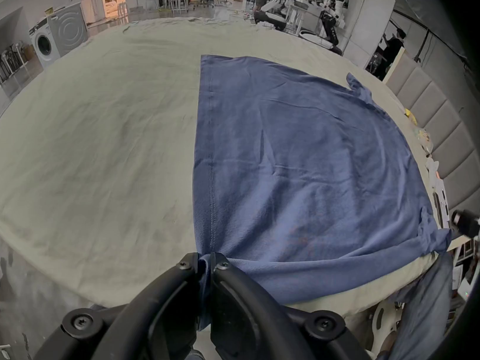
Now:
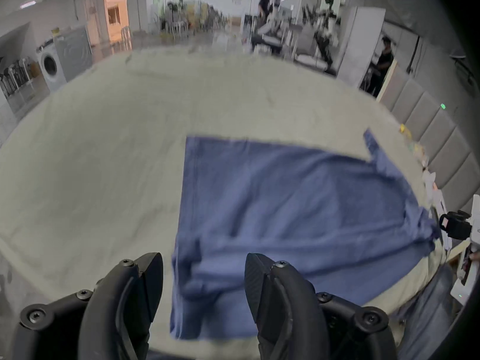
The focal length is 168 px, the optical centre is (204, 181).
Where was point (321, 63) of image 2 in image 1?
[326, 42]
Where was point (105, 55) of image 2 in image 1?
[101, 30]
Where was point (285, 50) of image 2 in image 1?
[289, 27]
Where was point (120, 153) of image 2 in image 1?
[117, 110]
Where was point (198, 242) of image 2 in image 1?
moved
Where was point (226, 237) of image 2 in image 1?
moved
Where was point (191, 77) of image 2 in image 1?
[191, 42]
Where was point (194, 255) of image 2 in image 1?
moved
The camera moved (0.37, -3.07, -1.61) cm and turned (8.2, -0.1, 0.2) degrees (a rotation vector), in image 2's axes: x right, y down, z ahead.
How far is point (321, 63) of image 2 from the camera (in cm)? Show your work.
Match in image 1: (326, 42)
Lens distortion: too large to triangulate
Depth ≈ 171.0 cm
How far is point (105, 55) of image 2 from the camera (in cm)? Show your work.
Match in image 1: (101, 30)
Lens distortion: too large to triangulate
Depth ≈ 302.7 cm
